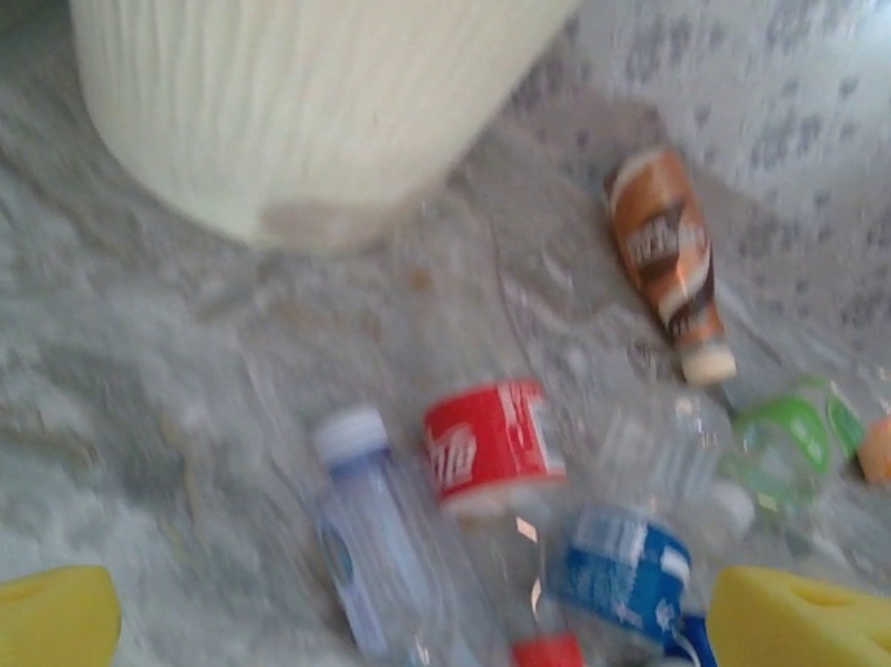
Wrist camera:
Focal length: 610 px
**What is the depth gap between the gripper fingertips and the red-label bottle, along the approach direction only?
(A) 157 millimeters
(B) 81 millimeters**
A

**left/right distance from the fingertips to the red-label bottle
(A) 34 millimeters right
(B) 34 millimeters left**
A

